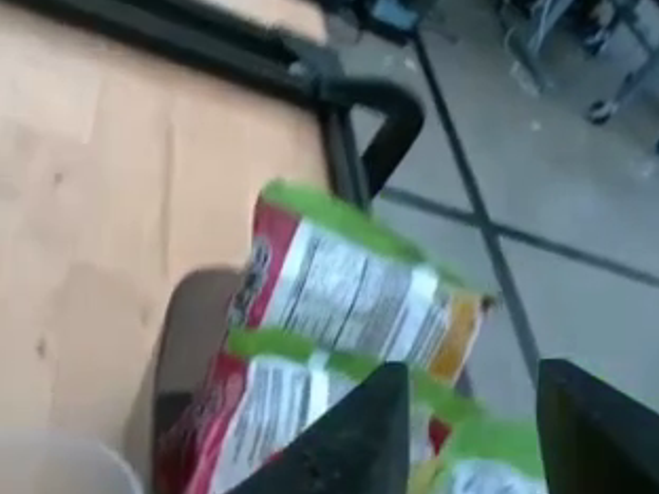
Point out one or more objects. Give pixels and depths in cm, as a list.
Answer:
- green-edged packets [339,343]: 27.8 cm

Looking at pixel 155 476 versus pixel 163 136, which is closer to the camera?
pixel 155 476

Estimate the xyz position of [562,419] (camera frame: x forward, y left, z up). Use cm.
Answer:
(8.8, -3.1, -2.3)

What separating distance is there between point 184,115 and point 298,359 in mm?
260

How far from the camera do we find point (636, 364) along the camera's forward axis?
210.5cm

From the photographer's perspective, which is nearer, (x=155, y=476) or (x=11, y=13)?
(x=155, y=476)

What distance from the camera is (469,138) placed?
2586 millimetres

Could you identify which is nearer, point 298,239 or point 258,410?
point 258,410

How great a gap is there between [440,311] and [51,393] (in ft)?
0.559

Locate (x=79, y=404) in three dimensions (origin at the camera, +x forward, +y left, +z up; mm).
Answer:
(306, 107, -68)

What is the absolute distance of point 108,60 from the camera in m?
0.476

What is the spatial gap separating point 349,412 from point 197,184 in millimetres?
367

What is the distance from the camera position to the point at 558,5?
3.289 metres

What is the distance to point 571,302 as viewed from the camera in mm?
2158

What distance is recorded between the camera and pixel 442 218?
2143mm

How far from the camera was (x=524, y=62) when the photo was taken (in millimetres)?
3384

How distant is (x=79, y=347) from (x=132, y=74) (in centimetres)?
22.3

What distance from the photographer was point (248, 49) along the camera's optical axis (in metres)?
0.548
